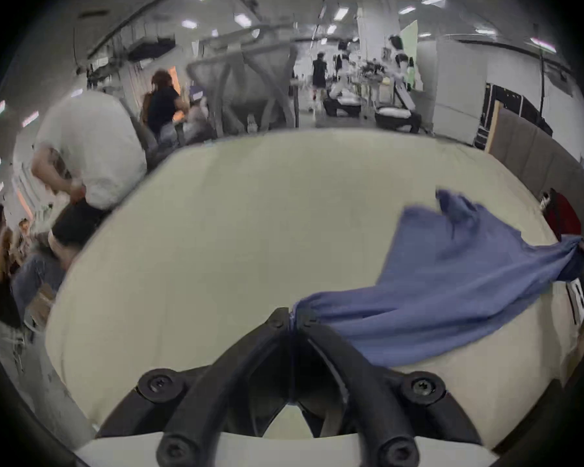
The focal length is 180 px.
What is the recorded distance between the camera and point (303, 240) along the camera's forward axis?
1.036 ft

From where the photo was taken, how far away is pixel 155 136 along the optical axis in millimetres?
968

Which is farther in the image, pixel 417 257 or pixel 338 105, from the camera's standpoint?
pixel 338 105

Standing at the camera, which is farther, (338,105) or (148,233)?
(338,105)

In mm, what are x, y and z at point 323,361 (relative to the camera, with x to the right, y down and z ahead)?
(14, 57, 69)

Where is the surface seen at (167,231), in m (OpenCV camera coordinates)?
(-0.292, -0.003, 0.371)

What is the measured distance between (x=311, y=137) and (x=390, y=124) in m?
2.263

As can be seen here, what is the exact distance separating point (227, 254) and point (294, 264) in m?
0.120

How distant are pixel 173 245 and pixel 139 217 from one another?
244 mm

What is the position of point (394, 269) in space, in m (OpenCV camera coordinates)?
(0.156, 0.056, 0.252)

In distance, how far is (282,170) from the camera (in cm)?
50.5

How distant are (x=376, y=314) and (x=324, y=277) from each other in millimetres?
92

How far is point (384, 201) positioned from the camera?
0.374 metres

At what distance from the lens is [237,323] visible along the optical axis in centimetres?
22.2

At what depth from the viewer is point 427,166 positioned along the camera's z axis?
1.589 feet

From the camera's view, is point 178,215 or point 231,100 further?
point 231,100

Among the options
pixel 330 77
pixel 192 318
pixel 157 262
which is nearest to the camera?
pixel 192 318

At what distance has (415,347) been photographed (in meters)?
0.154

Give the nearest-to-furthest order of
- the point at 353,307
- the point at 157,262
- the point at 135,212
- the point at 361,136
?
the point at 353,307 → the point at 157,262 → the point at 135,212 → the point at 361,136

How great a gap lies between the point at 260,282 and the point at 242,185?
0.299m

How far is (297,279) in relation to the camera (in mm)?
265

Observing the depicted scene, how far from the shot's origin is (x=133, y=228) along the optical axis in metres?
0.400

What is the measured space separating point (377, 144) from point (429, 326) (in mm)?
673
